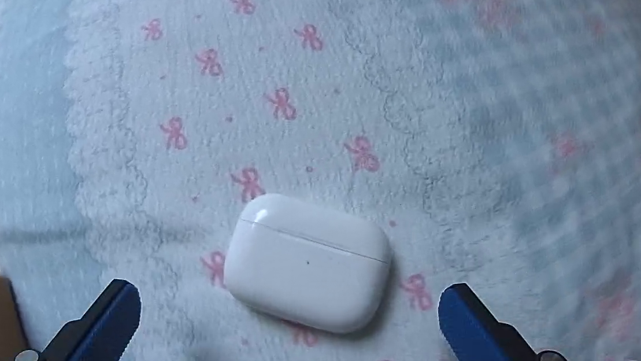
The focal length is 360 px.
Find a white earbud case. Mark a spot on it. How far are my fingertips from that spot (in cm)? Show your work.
Where the fingertips would meet: at (289, 276), depth ≈ 13.1 cm
White earbud case: at (305, 264), depth ≈ 12.2 cm
Ahead = object depth - fingertip depth = 12.2 - 13.1 = -0.9 cm
Right of the fingertips ≈ 0.6 cm
Down from the fingertips ≈ -0.7 cm
Straight-line distance = √(ahead² + right² + down²) = √((-0.9)² + 0.6² + (-0.7)²) = 1.3 cm
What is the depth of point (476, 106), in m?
0.141
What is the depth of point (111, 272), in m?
0.133
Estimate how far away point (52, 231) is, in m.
0.137
